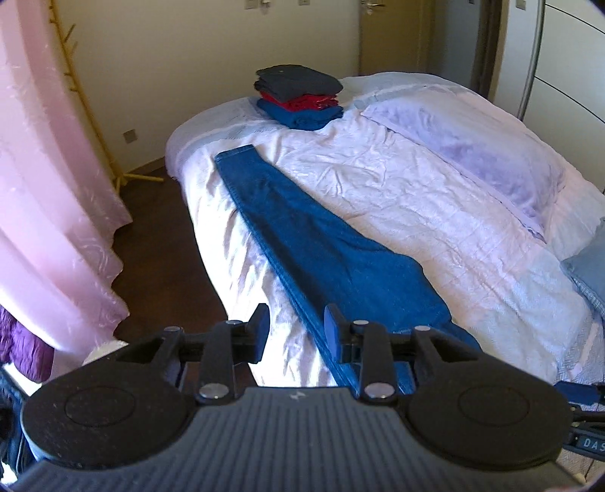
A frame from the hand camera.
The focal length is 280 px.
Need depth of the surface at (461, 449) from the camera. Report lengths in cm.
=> 3.8
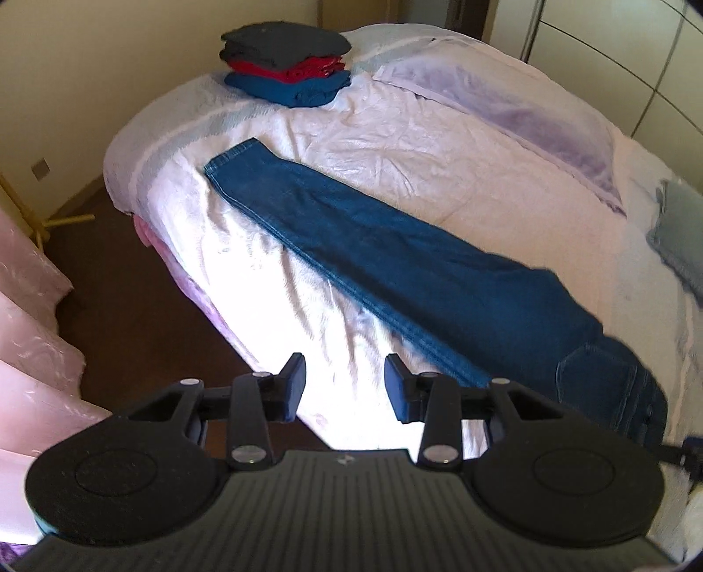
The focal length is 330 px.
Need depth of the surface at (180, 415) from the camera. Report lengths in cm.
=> 7.2
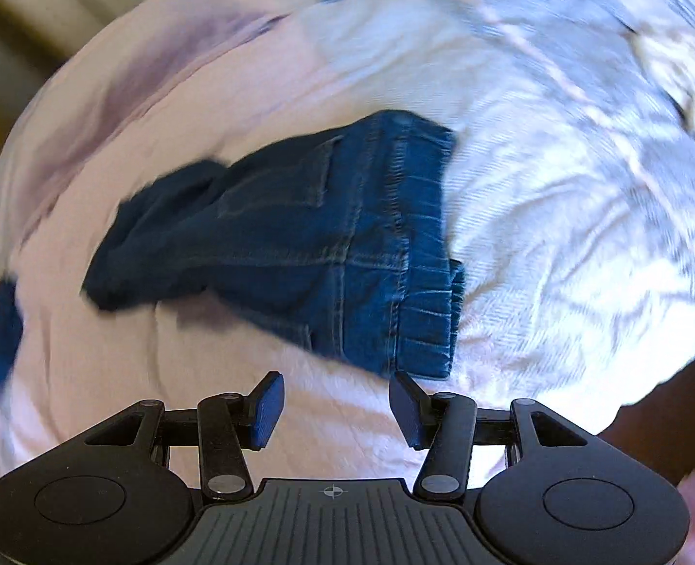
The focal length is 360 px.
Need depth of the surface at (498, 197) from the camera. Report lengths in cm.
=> 35.1
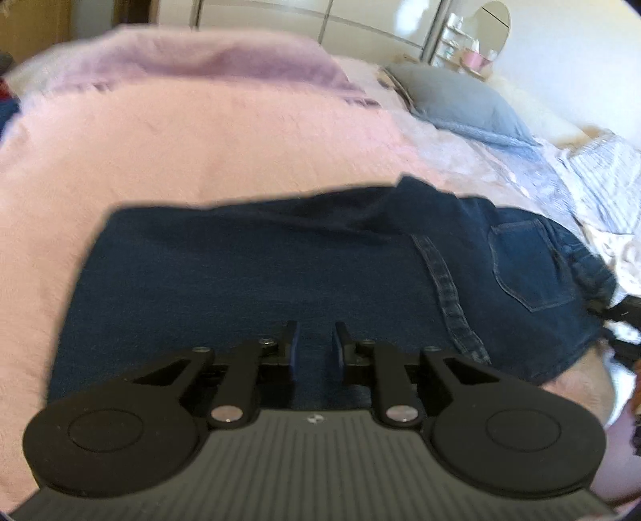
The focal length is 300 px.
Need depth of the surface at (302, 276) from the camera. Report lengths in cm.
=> 19.1
